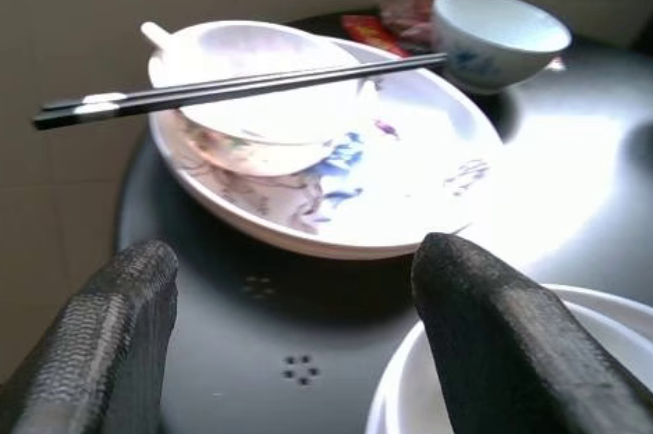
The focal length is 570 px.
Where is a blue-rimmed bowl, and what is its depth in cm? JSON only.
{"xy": [497, 32], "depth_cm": 43.3}
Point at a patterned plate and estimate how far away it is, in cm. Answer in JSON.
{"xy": [386, 178], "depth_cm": 34.9}
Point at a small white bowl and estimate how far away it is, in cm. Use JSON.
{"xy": [274, 120], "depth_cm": 31.5}
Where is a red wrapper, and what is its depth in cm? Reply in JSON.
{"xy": [371, 31], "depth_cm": 48.9}
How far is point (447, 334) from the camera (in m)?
0.09
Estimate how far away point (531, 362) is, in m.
0.06
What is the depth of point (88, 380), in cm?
6.1
